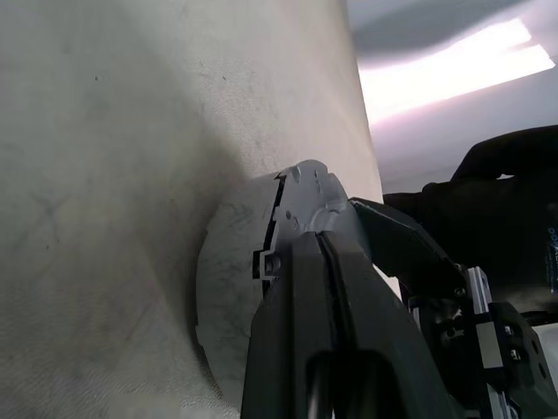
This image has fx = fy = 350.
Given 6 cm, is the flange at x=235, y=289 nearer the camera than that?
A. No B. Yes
A. No

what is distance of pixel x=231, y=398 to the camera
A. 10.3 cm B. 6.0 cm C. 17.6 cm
A. 10.3 cm

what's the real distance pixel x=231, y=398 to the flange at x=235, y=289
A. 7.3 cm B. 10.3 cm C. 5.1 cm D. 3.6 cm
D. 3.6 cm

